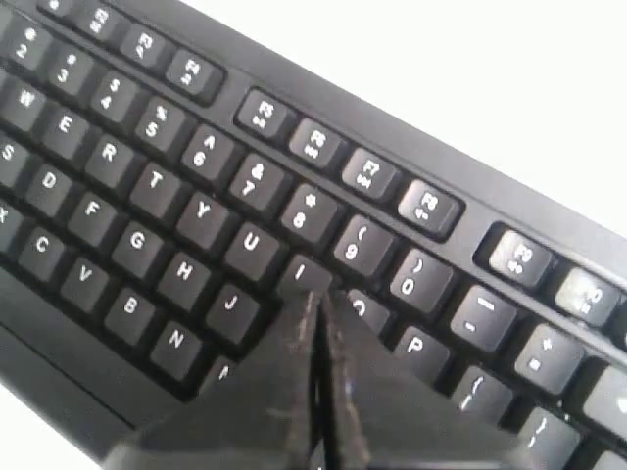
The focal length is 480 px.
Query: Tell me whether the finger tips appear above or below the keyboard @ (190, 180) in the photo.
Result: In the photo, the finger tips are below the keyboard @ (190, 180).
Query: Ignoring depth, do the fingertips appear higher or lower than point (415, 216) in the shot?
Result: The fingertips are lower in the shot.
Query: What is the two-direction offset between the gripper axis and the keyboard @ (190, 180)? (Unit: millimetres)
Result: The in-plane displacement from the gripper axis to the keyboard @ (190, 180) amounts to 41 mm to the left and 29 mm up.
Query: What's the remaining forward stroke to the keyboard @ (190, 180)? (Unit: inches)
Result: 2.0 in ahead.
